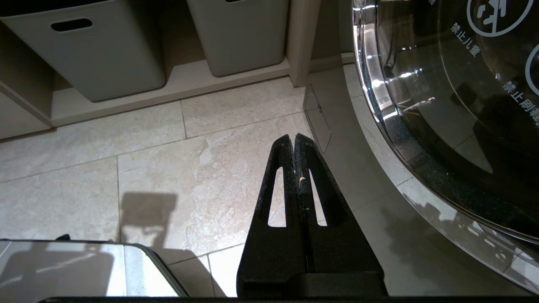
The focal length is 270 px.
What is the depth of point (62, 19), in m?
0.549
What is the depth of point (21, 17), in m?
0.529
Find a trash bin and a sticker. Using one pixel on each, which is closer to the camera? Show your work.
Trash bin: at (240, 26), depth ≈ 67.6 cm
Sticker: at (487, 18), depth ≈ 22.8 cm
Depths: 22.8 < 67.6
Answer: sticker
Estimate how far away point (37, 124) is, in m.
0.735
